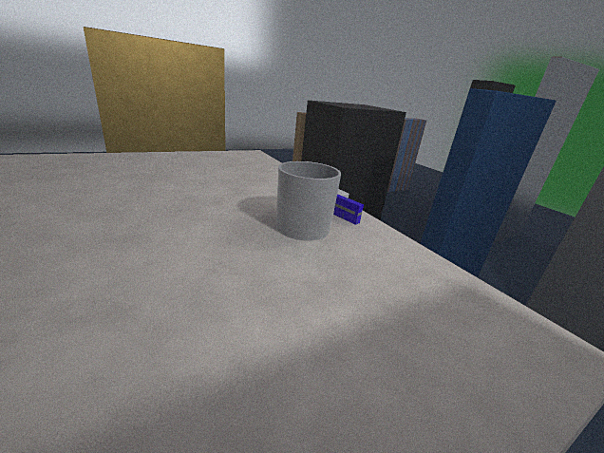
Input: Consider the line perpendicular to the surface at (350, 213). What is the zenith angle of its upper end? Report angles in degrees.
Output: 90 deg
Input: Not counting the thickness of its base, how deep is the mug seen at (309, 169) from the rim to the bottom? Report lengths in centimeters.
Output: 10 cm
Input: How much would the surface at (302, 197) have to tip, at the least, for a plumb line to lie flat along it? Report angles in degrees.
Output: 2 deg
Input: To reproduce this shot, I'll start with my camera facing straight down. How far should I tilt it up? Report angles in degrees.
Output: 64 deg
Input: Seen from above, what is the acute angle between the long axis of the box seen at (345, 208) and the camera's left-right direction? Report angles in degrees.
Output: 46 deg
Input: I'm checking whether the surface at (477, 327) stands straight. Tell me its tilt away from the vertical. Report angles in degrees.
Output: 90 deg
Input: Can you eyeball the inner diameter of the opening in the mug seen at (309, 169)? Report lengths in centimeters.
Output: 9 cm
